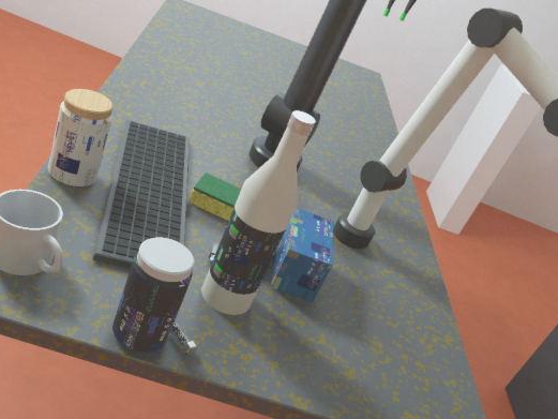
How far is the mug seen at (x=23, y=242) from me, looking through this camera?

79.4 centimetres

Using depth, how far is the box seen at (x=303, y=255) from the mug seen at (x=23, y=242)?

39.8 centimetres

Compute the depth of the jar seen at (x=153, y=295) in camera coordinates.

73.8 centimetres

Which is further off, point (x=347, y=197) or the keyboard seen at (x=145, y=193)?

point (x=347, y=197)

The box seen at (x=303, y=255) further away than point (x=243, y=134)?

no

